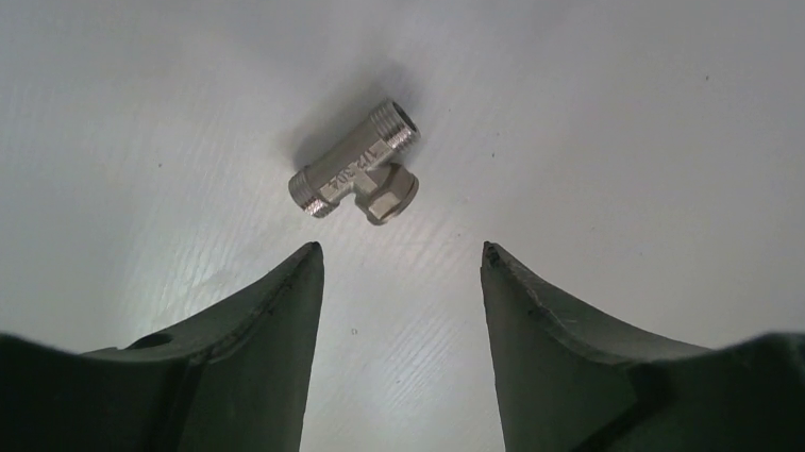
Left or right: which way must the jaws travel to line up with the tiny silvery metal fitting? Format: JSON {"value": "left"}
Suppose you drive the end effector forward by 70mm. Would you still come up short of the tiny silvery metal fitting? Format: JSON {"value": false}
